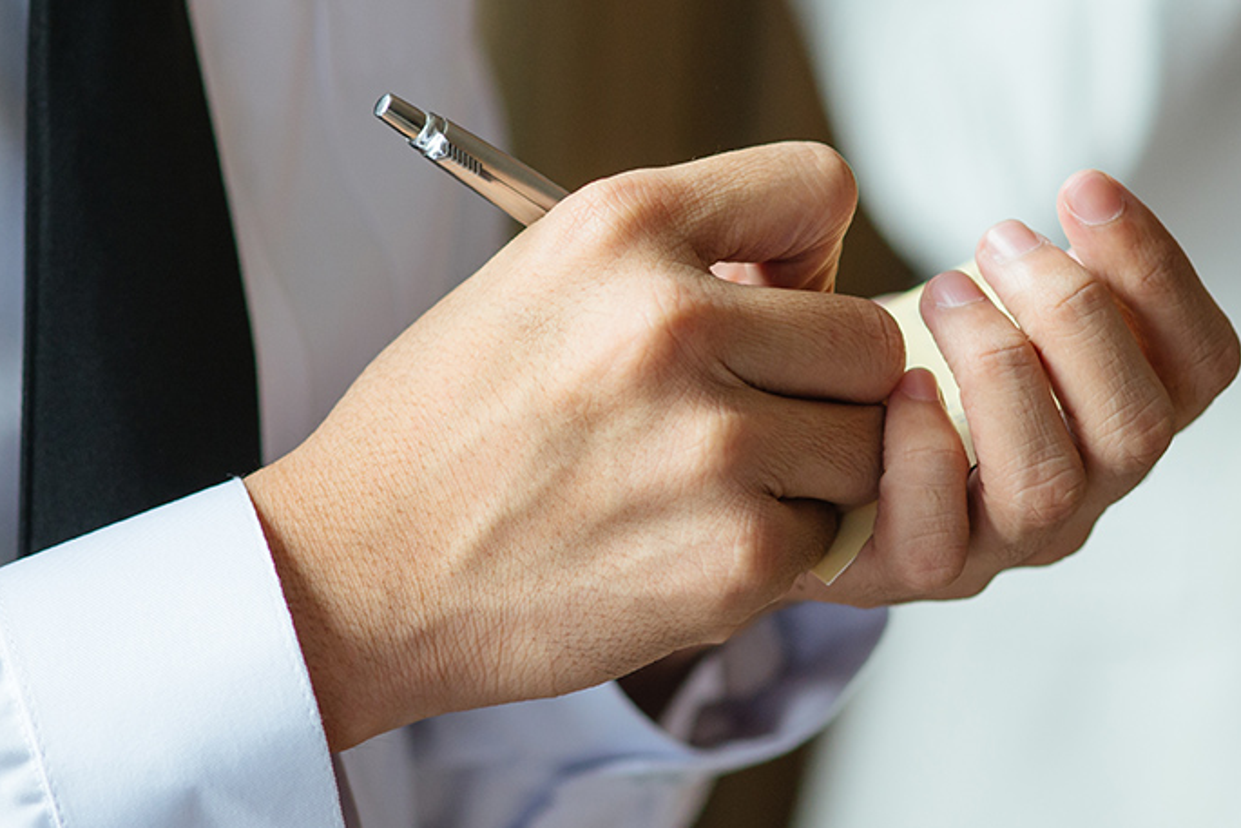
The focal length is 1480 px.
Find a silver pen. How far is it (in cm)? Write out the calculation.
Pixel: (471, 162)
Opposite edges: (381, 102), (549, 209)
Apparent size = √((549 - 381)² + (209 - 102)²) = 199 px
Actual size ≈ 4.2 cm
Distance from the camera = focal length × actual size / apparent size = 1480 × 4.2 / 199 = 31.2 cm
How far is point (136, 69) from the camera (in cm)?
33.6
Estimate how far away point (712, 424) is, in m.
0.29
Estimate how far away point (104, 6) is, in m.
0.33
